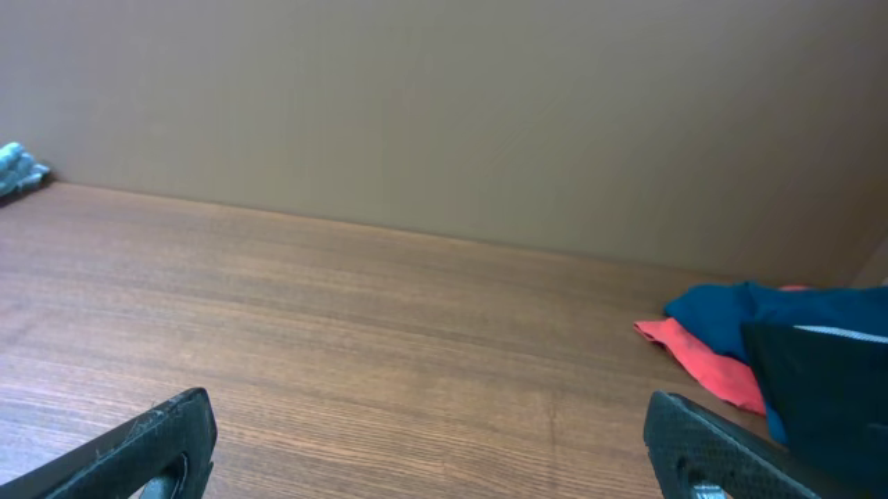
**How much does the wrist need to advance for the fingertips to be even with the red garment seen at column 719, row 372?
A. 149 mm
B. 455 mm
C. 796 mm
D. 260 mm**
D. 260 mm

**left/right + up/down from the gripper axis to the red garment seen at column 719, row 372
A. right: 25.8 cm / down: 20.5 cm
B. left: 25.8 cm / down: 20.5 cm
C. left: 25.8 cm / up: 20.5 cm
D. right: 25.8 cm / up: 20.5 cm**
A. right: 25.8 cm / down: 20.5 cm

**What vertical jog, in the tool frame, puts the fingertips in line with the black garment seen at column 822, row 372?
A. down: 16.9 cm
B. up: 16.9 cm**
A. down: 16.9 cm

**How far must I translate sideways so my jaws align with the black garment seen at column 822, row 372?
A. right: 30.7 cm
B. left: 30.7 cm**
A. right: 30.7 cm

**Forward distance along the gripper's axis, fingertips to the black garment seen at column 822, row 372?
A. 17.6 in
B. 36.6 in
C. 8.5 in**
C. 8.5 in

